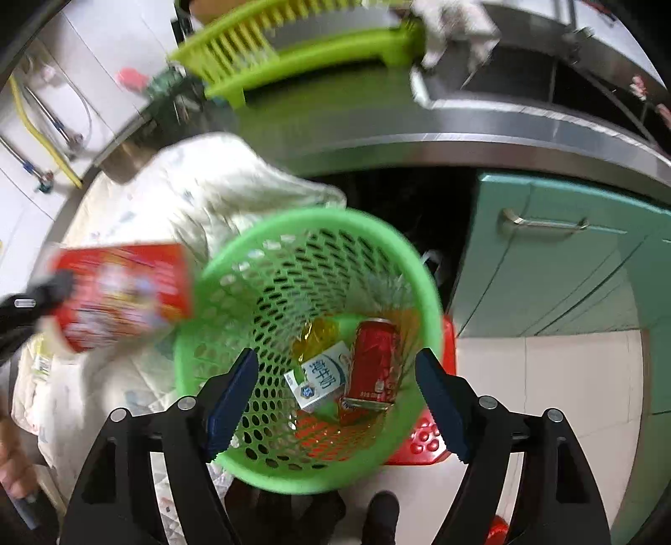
- camera to the point at column 331, row 187 distance pls
Options: 0.282 m | 0.134 m
- 0.282 m
- How far apart, point to point, are the point at column 331, row 187 and the point at column 526, row 254?
Options: 0.165 m | 0.284 m
- 0.284 m
- Which is closer to the camera if you compare the point at column 232, row 276 and the point at column 133, row 385?
Options: the point at column 232, row 276 | the point at column 133, row 385
- the point at column 133, row 385
